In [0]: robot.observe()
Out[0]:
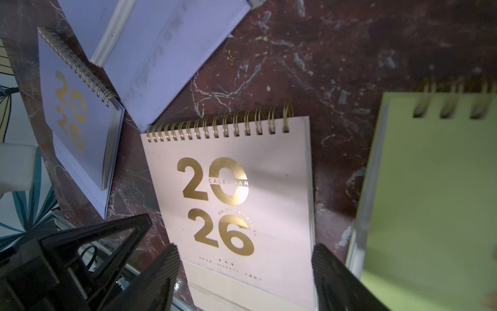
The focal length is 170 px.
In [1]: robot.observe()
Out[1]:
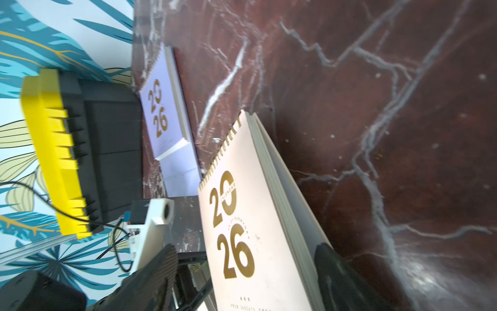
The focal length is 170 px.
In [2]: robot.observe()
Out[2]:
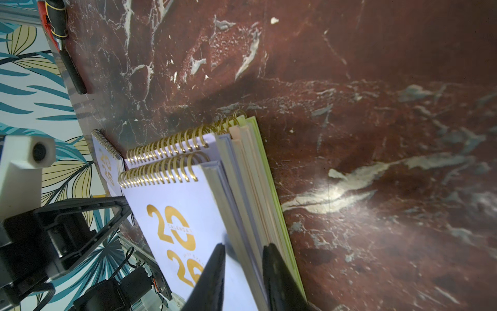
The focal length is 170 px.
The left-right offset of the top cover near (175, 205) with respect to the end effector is 0.048 metres left.
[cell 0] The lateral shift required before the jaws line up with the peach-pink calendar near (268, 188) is 0.016 metres right.
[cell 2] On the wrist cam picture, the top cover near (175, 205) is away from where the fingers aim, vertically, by 0.004 metres up.
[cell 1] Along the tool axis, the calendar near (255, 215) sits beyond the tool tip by 0.028 metres.
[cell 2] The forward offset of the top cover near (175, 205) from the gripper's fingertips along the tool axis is 0.030 metres.
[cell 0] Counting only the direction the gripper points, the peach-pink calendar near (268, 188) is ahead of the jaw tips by 0.034 metres.
